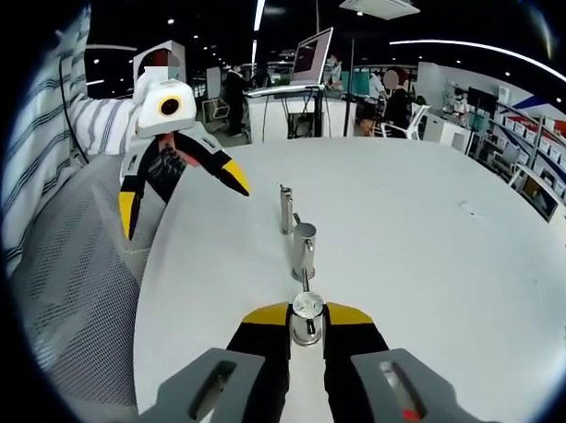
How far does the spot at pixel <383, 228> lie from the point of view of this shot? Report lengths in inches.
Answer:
about 9.9 in
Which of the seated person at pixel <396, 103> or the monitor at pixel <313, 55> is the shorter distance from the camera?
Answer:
the monitor
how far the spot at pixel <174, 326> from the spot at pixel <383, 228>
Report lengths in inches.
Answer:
about 11.4 in
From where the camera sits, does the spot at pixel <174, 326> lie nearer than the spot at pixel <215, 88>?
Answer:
yep
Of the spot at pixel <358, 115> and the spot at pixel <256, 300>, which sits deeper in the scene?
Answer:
the spot at pixel <358, 115>
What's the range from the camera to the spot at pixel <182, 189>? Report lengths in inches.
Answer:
about 14.7 in
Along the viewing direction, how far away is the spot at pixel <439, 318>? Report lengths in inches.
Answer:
about 5.2 in
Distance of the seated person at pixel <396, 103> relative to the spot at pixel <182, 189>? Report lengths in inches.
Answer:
about 83.9 in
